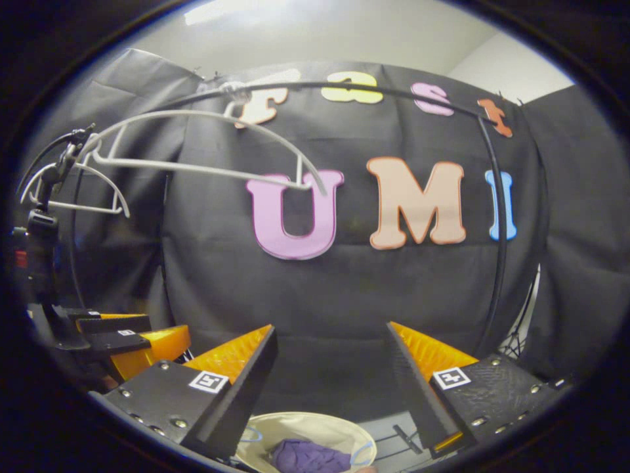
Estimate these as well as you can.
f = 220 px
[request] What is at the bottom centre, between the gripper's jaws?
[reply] A basket with purple cloth
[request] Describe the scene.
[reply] A gripper with orange and black fingers faces a black cloth backdrop decorated with colourful letters spelling "Fast UMI". Pale clothes hangers hang from a dark rack on the left, and a light-coloured basket holding purple fabric sits below. Another orange and black gripper is partly visible at the lower left.
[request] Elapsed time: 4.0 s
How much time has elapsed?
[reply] 4.0 seconds have elapsed.
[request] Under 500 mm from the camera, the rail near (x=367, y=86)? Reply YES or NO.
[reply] YES
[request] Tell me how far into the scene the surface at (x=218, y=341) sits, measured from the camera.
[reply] 589 mm
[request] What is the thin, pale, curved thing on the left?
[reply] It is a clothes hanger.
